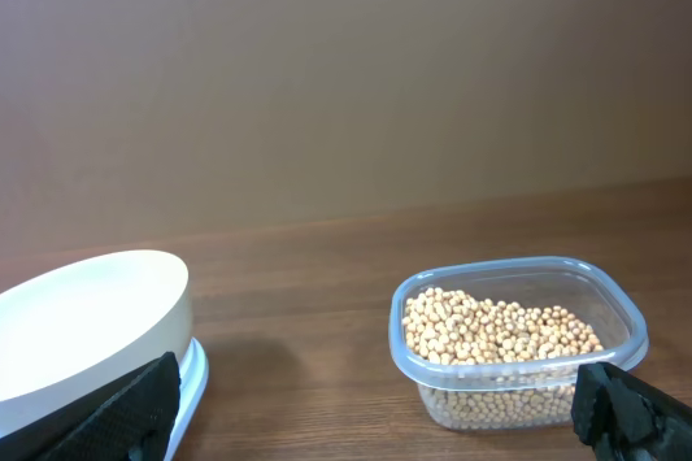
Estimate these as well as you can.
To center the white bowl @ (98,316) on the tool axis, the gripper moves 254 millimetres left and 154 millimetres down.
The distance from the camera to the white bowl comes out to 368 millimetres.
